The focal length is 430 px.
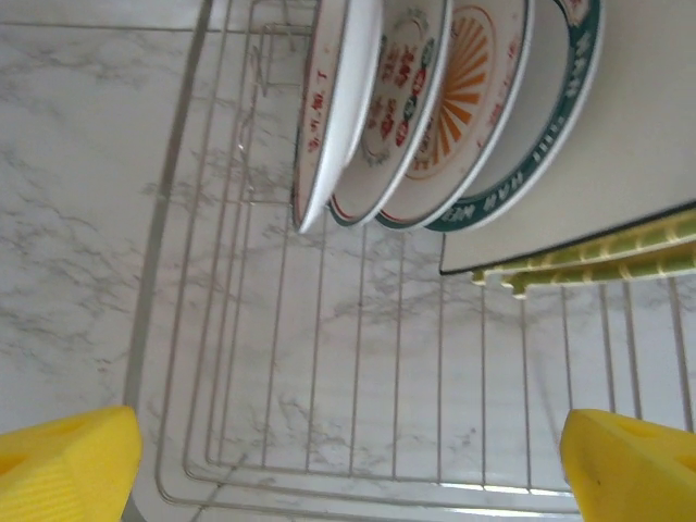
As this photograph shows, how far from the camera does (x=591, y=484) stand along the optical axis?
3.27 inches

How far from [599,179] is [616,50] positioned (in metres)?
0.068

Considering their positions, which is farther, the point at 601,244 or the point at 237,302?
the point at 237,302

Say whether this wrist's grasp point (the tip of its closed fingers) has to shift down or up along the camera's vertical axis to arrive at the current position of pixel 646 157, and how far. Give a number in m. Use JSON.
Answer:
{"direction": "up", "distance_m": 0.085}

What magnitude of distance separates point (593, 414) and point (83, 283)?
1.248 feet

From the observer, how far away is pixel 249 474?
12.30 inches

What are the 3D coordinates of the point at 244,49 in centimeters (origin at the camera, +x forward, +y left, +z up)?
(40.6, 9.9, 20.5)

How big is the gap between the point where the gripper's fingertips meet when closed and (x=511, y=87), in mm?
190

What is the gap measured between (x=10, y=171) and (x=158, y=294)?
187mm

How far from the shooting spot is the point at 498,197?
247 mm

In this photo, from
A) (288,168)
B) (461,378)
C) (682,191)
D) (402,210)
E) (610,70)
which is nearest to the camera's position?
(682,191)

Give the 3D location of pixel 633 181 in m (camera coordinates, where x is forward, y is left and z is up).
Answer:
(0.198, -0.133, 0.039)

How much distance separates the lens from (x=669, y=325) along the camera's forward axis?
330 millimetres

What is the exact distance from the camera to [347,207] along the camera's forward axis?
29.8 cm

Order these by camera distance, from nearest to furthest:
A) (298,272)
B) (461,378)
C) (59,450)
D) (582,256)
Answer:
(59,450) < (582,256) < (461,378) < (298,272)

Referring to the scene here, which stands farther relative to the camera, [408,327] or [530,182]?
[408,327]

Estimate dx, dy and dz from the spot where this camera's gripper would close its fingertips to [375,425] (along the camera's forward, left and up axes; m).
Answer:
(0.225, -0.020, -0.084)

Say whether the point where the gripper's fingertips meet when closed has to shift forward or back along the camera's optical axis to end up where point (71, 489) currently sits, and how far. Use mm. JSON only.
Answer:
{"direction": "back", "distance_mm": 21}

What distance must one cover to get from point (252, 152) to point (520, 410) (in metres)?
0.304

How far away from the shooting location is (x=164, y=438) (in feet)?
1.051

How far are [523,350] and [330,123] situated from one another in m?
0.237

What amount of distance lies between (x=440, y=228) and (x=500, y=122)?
86 mm

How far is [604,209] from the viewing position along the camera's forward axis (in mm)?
209

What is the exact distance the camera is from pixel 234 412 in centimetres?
32.4

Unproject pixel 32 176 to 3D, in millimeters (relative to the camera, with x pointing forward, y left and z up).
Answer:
(379, 283, 79)

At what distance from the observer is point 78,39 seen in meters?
0.416

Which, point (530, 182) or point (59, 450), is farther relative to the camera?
point (530, 182)
